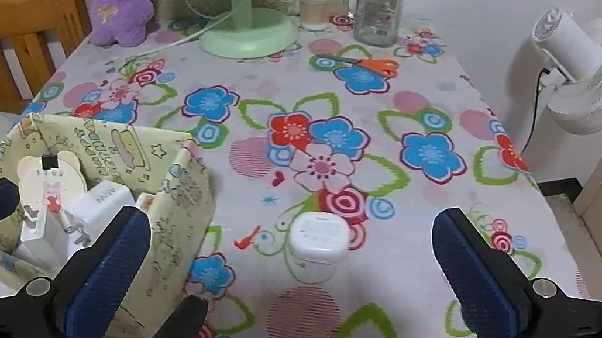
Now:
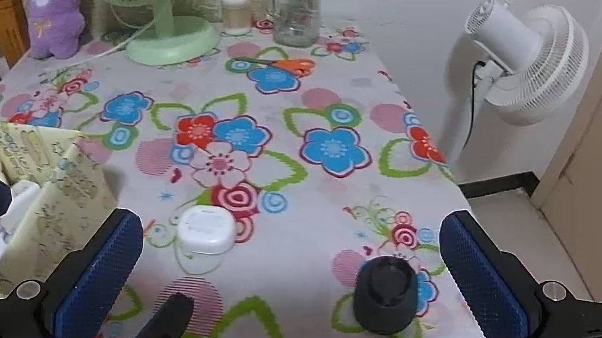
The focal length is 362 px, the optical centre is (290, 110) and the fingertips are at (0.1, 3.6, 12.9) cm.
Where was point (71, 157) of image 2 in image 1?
[182, 163]
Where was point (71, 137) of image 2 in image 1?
[177, 139]
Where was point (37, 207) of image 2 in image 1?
[154, 221]
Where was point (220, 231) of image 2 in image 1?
[335, 239]
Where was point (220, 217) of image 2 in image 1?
[335, 224]
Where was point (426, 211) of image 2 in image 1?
[518, 219]
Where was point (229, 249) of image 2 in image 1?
[344, 257]
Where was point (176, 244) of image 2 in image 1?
[286, 252]
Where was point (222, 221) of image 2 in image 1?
[337, 229]
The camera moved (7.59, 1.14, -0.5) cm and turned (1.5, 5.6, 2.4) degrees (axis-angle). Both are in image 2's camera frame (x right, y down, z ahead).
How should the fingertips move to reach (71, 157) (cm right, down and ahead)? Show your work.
In image 1: (182, 163)
Lens distortion: too large to triangulate
Depth ≈ 25.2 cm
Right of the camera ≈ -17.7 cm
Down from the camera ≈ 3.8 cm
From the fingertips = (right, down, depth) - fingertips = (-17.7, 3.8, 25.2) - (0.1, 3.6, 12.9) = (-17.8, 0.2, 12.3) cm
Between the fingers? no
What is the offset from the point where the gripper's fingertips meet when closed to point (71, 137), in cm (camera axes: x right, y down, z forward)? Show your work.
In image 1: (177, 139)
Lens distortion: too large to triangulate
Depth ≈ 27.2 cm
Right of the camera ≈ -19.1 cm
Down from the camera ≈ 2.3 cm
From the fingertips = (right, down, depth) - fingertips = (-19.1, 2.3, 27.2) - (0.1, 3.6, 12.9) = (-19.2, -1.3, 14.3) cm
Between the fingers? no
